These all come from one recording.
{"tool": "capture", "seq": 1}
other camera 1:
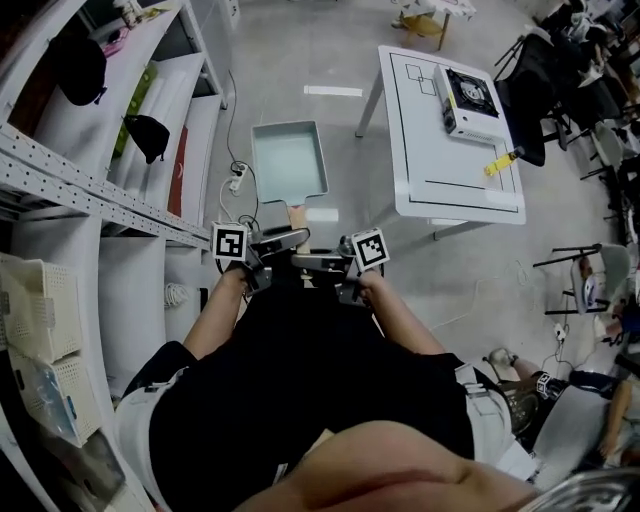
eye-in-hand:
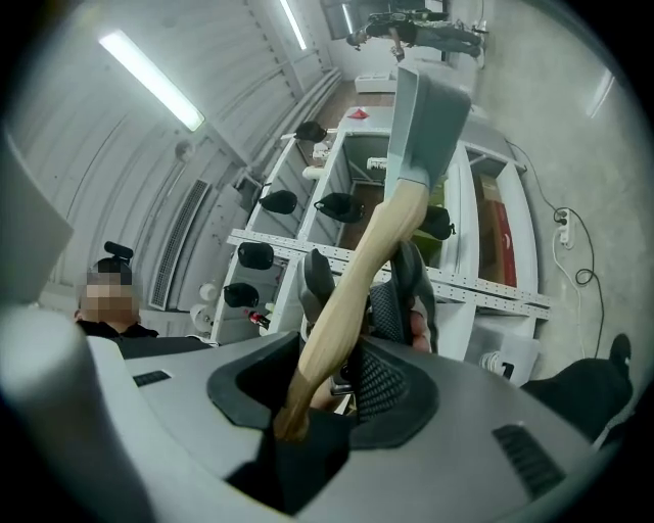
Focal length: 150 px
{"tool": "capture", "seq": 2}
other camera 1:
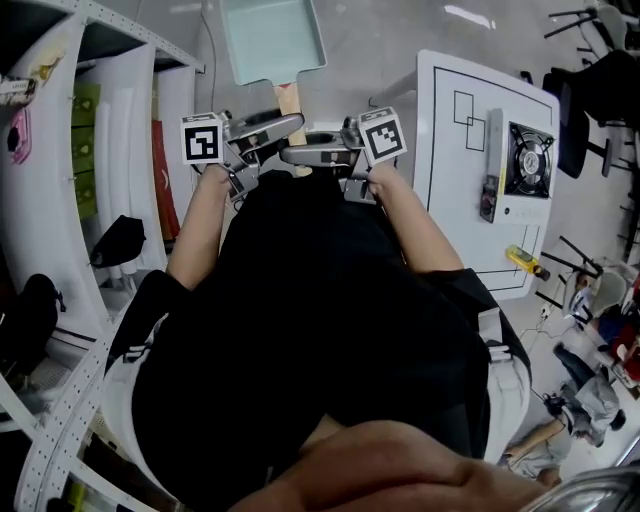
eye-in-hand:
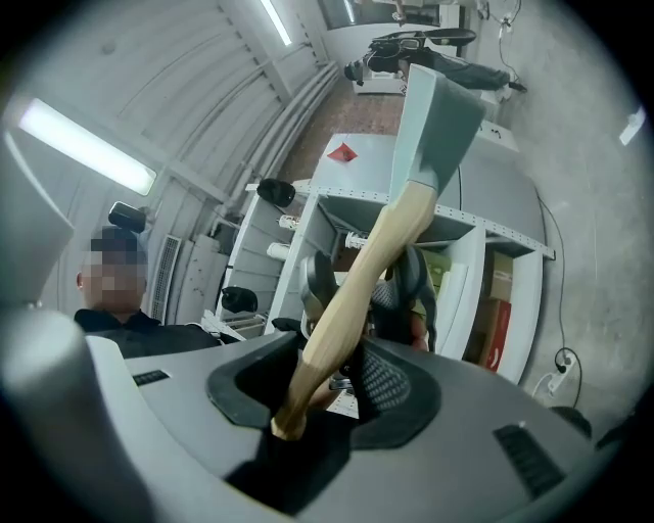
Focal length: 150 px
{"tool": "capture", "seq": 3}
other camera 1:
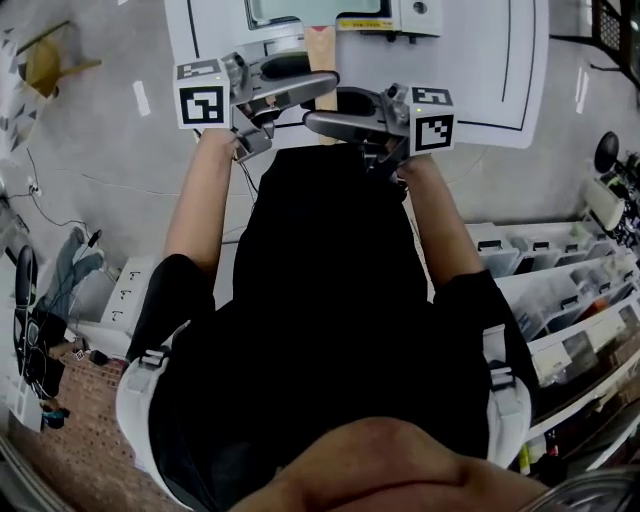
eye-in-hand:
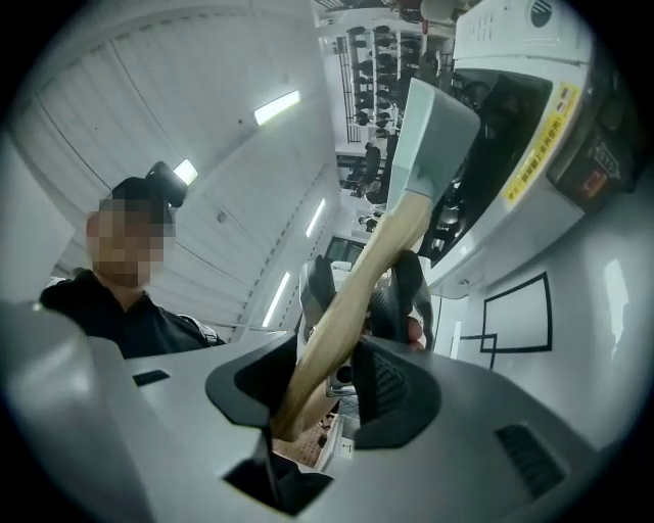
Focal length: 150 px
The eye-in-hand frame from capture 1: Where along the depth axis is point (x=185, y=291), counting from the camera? 118.7 centimeters
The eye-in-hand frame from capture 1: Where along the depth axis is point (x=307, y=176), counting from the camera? 106.0 centimeters
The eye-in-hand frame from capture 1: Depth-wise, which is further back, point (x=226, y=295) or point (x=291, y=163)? Point (x=291, y=163)
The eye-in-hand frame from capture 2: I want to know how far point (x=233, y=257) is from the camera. 91.4 centimeters
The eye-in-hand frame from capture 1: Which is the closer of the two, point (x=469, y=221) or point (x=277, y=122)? Point (x=469, y=221)
